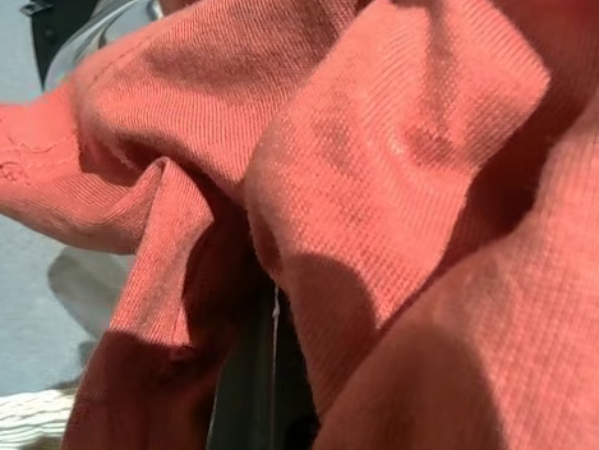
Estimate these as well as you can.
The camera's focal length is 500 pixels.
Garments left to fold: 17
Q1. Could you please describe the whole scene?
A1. A bunched, folded piece of knitted fabric fills most of the view, with bright light and deep shadows across it. A dark, narrow object shows beneath the folds at the bottom centre. To the left there is a pale grey-blue surface, with something white and stringy-looking in the lower corner.

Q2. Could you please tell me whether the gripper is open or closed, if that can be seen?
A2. It can't be clearly seen

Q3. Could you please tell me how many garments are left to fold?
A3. 17 garments

Q4. the depth at the spot at 395,192? Give it in mm. No need to be exact.
A4. 73 mm

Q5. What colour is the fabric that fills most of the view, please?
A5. The fabric is a coral red colour.

